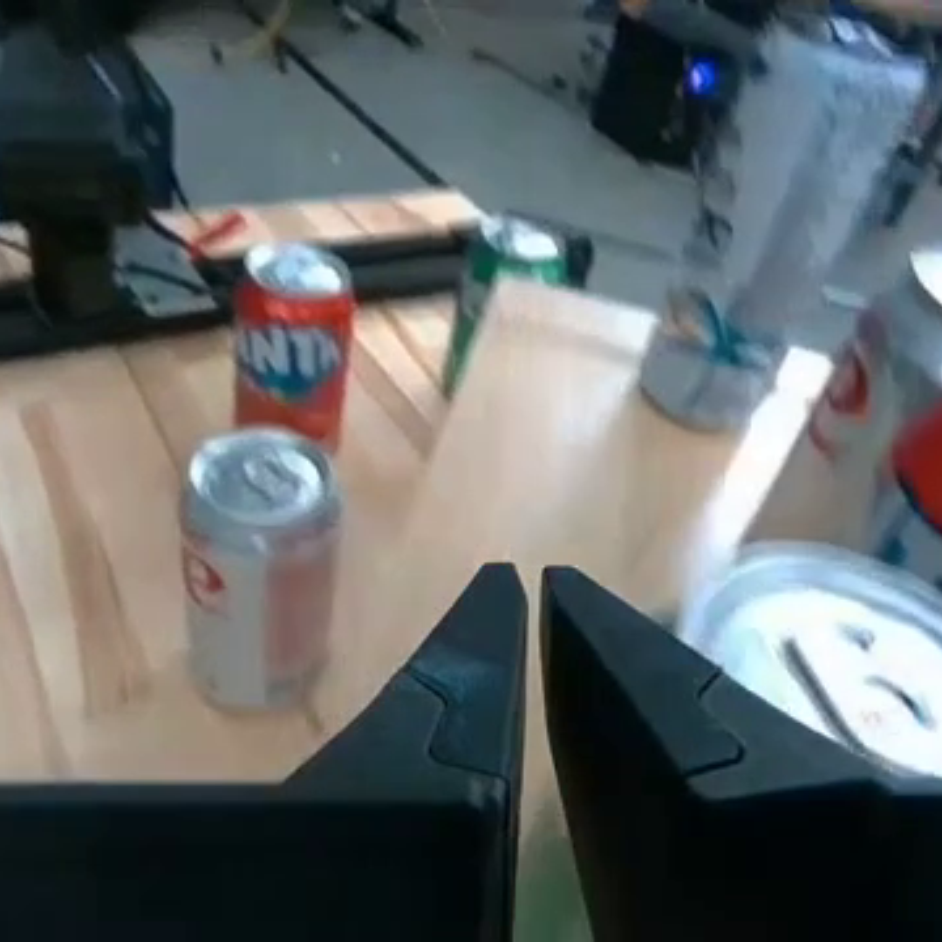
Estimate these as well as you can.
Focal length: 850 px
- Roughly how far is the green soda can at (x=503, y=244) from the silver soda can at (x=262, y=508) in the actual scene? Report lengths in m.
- roughly 0.271 m
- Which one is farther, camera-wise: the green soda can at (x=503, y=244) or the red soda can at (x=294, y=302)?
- the green soda can
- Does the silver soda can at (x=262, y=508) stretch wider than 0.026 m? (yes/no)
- yes
